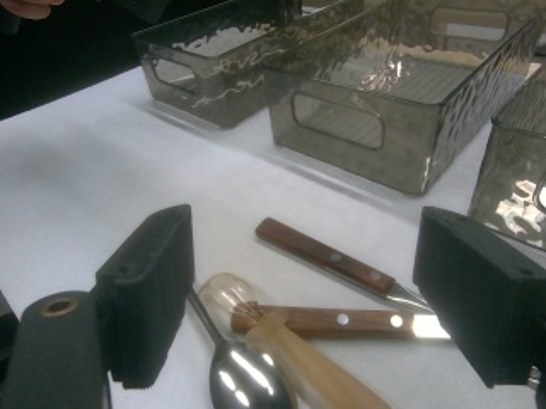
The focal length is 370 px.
(1) In the actual world, pixel (84, 128) is how far from pixel (185, 380)? Measure in m. Number only.
Solution: 0.342
(2) ok so pixel (509, 58) and pixel (415, 70), which one is further away from the camera in this shot
Solution: pixel (415, 70)
(3) More than 0.038 m between the camera and pixel (116, 302)? Write 1 for yes and 0 for no.
Solution: 1
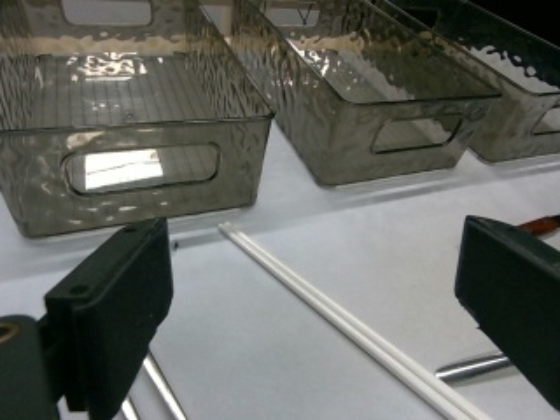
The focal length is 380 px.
(4) In the actual world, pixel (312, 195) is how far from pixel (392, 258)? Measure in m. Number only.
Solution: 0.078
(5) ok so pixel (510, 252) and pixel (392, 258), which one is further away from the camera in this shot
Solution: pixel (392, 258)
(6) More than 0.2 m between the camera and pixel (312, 195)? Write 1 for yes and 0 for no.
Solution: 1
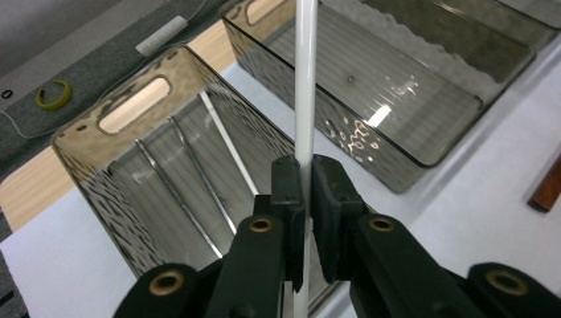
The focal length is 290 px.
(7) In the actual world, pixel (406, 73) is how far from pixel (85, 106)? Measure in m. Number only.
Solution: 1.350
(8) More than 0.4 m between the camera and pixel (118, 127)? Write 1 for yes and 0 for no.
Solution: 0
